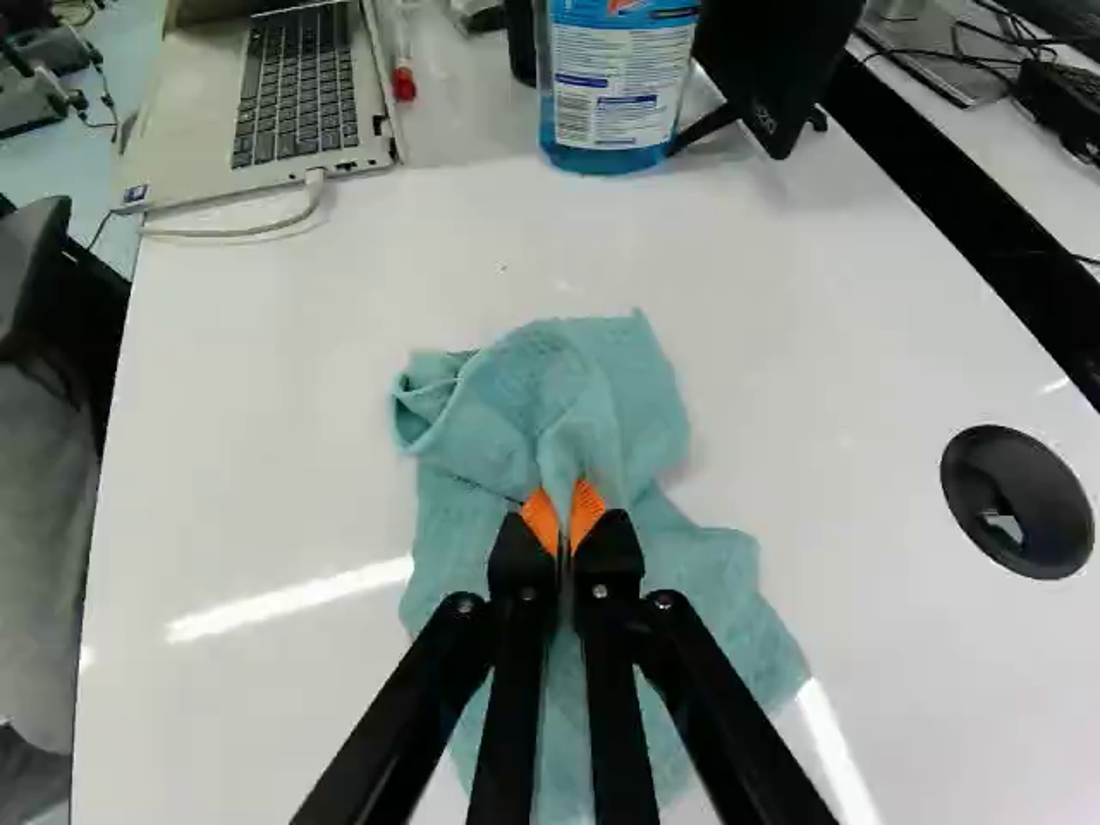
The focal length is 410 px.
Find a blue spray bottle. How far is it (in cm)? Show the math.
Pixel: (616, 88)
Endpoints: (538, 87), (683, 87)
Size in the image = 683 - 538 = 145 px
True size ≈ 10.3 cm
Depth = focal length · true size / size in the image = 410 · 10.3 / 145 = 29.1 cm
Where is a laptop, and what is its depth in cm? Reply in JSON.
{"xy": [291, 88], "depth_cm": 36.3}
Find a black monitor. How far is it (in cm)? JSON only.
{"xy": [774, 61], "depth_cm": 26.3}
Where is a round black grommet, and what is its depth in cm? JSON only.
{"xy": [1018, 502], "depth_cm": 22.4}
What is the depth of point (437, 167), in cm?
34.1
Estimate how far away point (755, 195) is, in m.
0.33
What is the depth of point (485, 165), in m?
0.34
